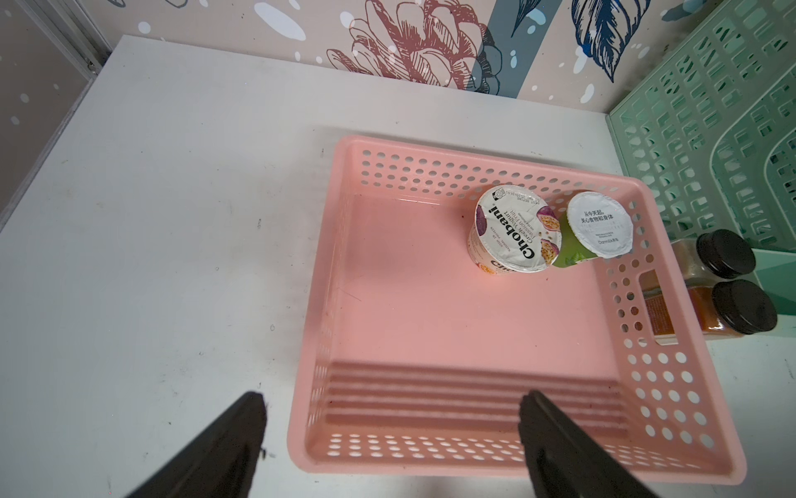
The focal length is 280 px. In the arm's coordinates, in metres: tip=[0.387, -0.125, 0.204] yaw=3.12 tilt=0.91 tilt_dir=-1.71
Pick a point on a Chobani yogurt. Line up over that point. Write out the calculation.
Chobani yogurt: at (515, 234)
Going straight down, the gripper lands at: (363, 387)
Offset right in the image ≈ 0.147 m
Offset up in the image ≈ 0.133 m
Image right, in the arm's axes = (cos(yaw), sin(yaw)) = (cos(3.12), sin(3.12)) = (-1.000, 0.022)
Image up, in the arm's axes = (-sin(yaw), cos(yaw)) = (-0.022, -1.000)
Move = offset right × image right + offset up × image up = 0.147 × (-1.000, 0.022) + 0.133 × (-0.022, -1.000) = (-0.150, -0.130) m
Goal = tip + move = (0.387, -0.125) + (-0.150, -0.130) = (0.237, -0.255) m
Distance to move = √((-0.150)² + (-0.130)²) = 0.198 m
Lined up before the move (within 0.02 m)? 0.198 ≥ 0.02, so no
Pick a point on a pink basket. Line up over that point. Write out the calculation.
Pink basket: at (432, 339)
Going straight down, the gripper lands at: (363, 387)
Offset right in the image ≈ 0.070 m
Offset up in the image ≈ 0.043 m
Image right, in the arm's axes = (cos(yaw), sin(yaw)) = (cos(3.12), sin(3.12)) = (-1.000, 0.022)
Image up, in the arm's axes = (-sin(yaw), cos(yaw)) = (-0.022, -1.000)
Move = offset right × image right + offset up × image up = 0.070 × (-1.000, 0.022) + 0.043 × (-0.022, -1.000) = (-0.071, -0.041) m
Goal = tip + move = (0.387, -0.125) + (-0.071, -0.041) = (0.316, -0.166) m
Distance to move = √((-0.071)² + (-0.041)²) = 0.082 m
Lined up before the move (within 0.02 m)? 0.082 ≥ 0.02, so no
